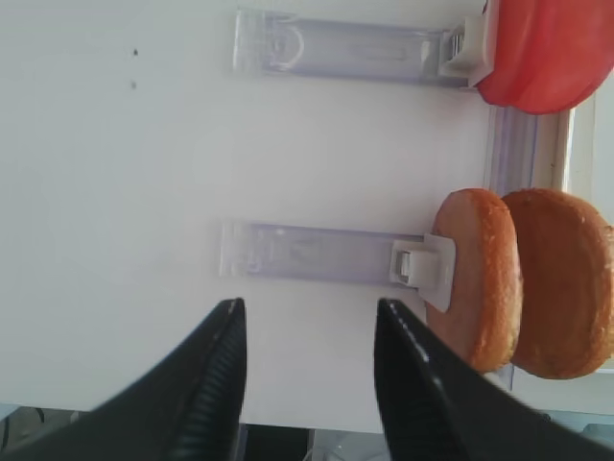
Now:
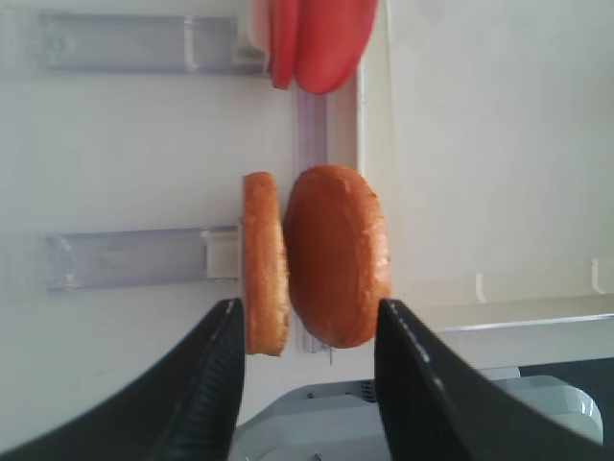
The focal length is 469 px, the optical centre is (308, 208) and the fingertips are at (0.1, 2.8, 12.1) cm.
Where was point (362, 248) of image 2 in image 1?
[602, 283]
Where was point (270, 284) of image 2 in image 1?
[507, 307]
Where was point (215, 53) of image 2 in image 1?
[423, 64]
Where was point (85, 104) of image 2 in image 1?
[298, 105]
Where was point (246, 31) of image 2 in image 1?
[478, 46]
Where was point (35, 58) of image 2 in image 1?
[261, 58]
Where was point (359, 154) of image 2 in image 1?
[562, 178]
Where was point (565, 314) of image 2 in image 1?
out of view
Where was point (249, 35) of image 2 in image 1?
[483, 50]
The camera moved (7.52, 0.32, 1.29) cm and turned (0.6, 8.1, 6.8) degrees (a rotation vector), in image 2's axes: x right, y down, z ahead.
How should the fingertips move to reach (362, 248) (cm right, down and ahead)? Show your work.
Match in image 1: (602, 283)
Lens distortion: small
With the camera's turn undone = (602, 283) rotated by (-0.6, -8.1, -6.8) degrees = (523, 253)
Shift in x = 523 - 362 = 161 px
Pixels from centre = 523 - 308 = 215 px
Depth = (focal length × move right - pixels from centre × move ahead) / shift = (469 × 7.52 - 215 × 1.29) / 161 = (3526.88 - 277.35) / 161 = 3249.53 / 161 = 20.2 cm
Right of the camera = (x - centre x) × depth / focal length = (362 - 308) × 20.2 / 469 = 2.3 cm
Down from the camera = (y - centre y) × depth / focal length = (248 - 208) × 20.2 / 469 = 1.7 cm
Offset = (right, down, depth) - fingertips = (2.3, 1.7, 20.2) - (0.1, 2.8, 12.1) = (2.2, -1.1, 8.1) cm
Would the fingertips close on that exact spot? no
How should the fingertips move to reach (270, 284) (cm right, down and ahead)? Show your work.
Match in image 1: (507, 307)
Lens distortion: small
With the camera's turn undone = (507, 307) rotated by (-0.6, -8.1, -6.8) degrees = (443, 288)
Shift in x = 443 - 270 = 173 px
Pixels from centre = 443 - 308 = 135 px
Depth = (focal length × move right - pixels from centre × move ahead) / shift = (469 × 7.52 - 135 × 1.29) / 173 = (3526.88 - 174.15) / 173 = 3352.73 / 173 = 19.4 cm
Right of the camera = (x - centre x) × depth / focal length = (270 - 308) × 19.4 / 469 = -1.6 cm
Down from the camera = (y - centre y) × depth / focal length = (284 - 208) × 19.4 / 469 = 3.1 cm
Offset = (right, down, depth) - fingertips = (-1.6, 3.1, 19.4) - (0.1, 2.8, 12.1) = (-1.7, 0.3, 7.3) cm
Would the fingertips close on that exact spot? no
